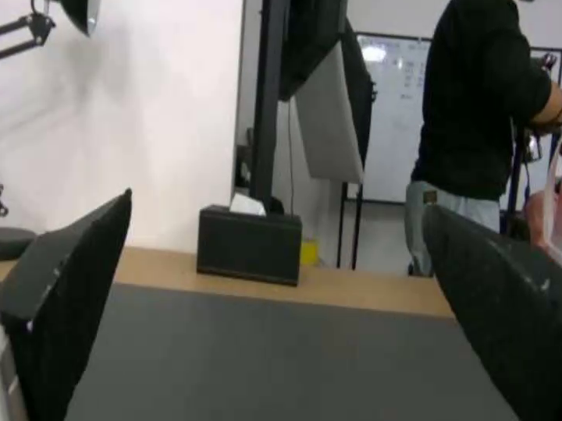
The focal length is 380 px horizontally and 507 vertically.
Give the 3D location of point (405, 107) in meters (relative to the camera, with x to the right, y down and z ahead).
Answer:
(0.905, -0.572, 2.927)

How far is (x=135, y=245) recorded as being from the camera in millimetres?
863

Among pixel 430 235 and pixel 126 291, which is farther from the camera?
pixel 126 291

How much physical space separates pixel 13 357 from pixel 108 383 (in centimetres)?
30.5

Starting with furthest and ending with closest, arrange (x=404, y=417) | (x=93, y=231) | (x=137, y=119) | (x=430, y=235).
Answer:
(x=137, y=119) > (x=404, y=417) > (x=430, y=235) > (x=93, y=231)

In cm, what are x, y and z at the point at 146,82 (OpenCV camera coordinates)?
(-30.8, -21.9, 84.9)

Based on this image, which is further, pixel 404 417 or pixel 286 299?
pixel 286 299

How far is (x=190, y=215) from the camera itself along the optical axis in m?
0.88

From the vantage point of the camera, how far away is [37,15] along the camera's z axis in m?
0.65

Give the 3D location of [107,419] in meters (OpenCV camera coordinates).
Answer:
(-0.141, 0.127, 0.295)

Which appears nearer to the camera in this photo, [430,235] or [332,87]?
[430,235]

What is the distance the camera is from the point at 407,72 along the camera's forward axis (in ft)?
9.55

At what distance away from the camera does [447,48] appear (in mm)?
1408

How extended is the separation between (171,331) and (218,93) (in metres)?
0.51

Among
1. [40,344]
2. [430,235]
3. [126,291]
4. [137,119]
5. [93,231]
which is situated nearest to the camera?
[40,344]

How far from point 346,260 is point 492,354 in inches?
116.07

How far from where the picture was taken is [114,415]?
0.986 feet

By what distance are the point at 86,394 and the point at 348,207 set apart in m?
2.74

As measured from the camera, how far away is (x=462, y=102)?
4.563 feet

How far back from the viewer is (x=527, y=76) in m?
1.24

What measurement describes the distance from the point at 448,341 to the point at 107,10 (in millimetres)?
834

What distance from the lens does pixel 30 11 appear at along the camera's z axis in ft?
2.70

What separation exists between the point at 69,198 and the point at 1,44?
0.31 metres
